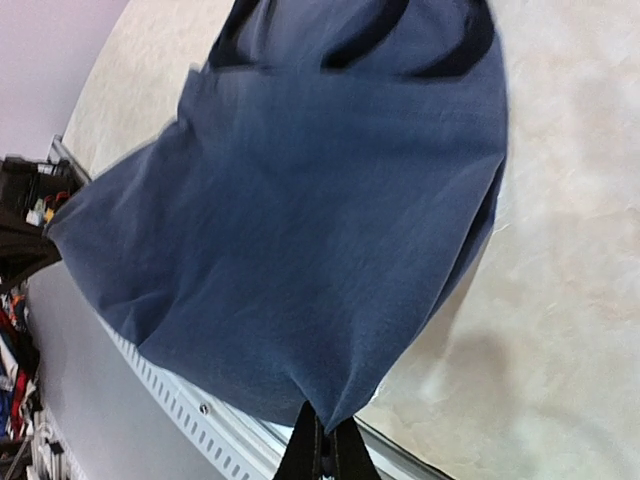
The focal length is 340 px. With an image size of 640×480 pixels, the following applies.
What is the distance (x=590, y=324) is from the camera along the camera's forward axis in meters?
0.146

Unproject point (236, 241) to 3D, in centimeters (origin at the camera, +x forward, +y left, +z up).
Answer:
(22.8, 5.8, -0.2)

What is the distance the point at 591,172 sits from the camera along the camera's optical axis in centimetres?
15.3

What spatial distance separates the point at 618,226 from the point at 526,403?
0.377 feet

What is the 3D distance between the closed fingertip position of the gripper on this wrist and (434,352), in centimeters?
11.5

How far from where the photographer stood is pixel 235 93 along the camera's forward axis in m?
0.261

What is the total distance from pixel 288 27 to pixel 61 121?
1.846 feet

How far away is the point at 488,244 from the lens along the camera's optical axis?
179 millimetres

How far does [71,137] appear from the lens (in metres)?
0.473

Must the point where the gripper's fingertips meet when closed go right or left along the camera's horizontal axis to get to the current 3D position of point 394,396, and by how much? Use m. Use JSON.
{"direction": "right", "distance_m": 0.044}

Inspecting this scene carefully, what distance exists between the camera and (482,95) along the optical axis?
7.08 inches

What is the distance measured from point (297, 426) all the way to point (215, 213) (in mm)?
188

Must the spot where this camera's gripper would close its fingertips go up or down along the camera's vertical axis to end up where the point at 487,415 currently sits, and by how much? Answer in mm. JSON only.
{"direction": "down", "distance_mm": 52}

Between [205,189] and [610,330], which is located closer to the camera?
[610,330]

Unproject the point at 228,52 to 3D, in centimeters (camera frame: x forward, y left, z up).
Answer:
(27.8, 8.7, 17.4)

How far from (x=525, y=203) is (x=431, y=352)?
0.103m

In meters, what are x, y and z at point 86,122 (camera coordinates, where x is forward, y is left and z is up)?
(0.445, 0.385, 0.190)

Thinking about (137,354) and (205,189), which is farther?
(137,354)

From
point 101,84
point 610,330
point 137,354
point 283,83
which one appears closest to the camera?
point 610,330

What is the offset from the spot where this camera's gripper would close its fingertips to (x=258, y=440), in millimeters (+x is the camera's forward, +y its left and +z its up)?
(141, 51, -107)

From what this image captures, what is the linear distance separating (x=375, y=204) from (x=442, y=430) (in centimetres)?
14.6

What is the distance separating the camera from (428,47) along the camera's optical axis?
7.64 inches

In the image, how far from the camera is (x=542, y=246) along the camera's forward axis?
0.165 meters

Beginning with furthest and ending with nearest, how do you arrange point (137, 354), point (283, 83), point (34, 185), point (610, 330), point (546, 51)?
point (34, 185)
point (137, 354)
point (283, 83)
point (546, 51)
point (610, 330)

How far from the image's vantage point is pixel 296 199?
0.736 ft

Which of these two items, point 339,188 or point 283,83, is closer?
point 339,188

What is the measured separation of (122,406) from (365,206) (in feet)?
1.195
